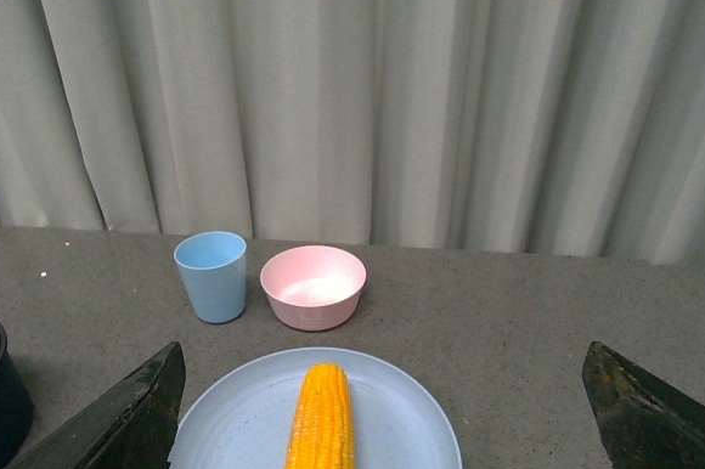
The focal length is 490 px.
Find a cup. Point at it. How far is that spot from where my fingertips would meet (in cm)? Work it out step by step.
Where the fingertips would meet: at (372, 354), depth ≈ 10.0 cm
Cup: at (203, 258), depth ≈ 56.7 cm
Forward = object depth - fingertip depth = 56.7 - 10.0 = 46.7 cm
Right of the fingertips ≈ -16.1 cm
Down from the fingertips ≈ -0.7 cm
Distance = √(forward² + right² + down²) = √(46.7² + (-16.1)² + (-0.7)²) = 49.4 cm
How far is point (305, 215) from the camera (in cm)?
68.8
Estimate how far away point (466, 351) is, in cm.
50.7
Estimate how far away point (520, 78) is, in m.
0.58
